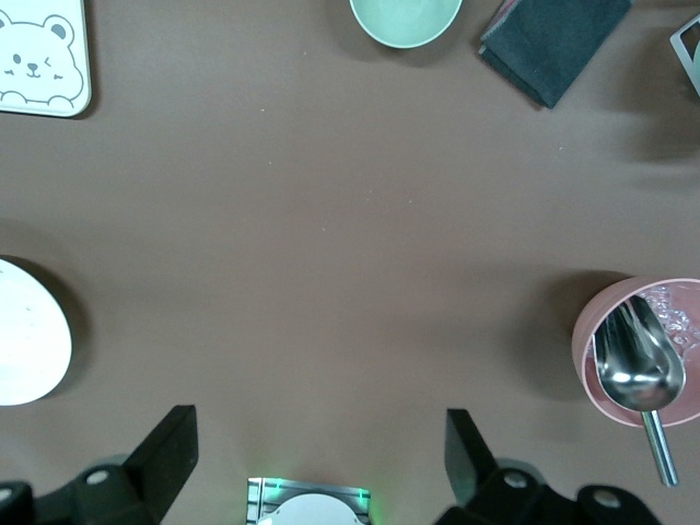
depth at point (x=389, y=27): 47 centimetres
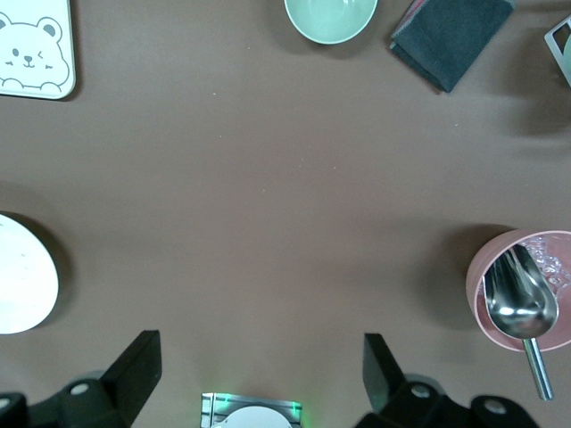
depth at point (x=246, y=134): 53 centimetres
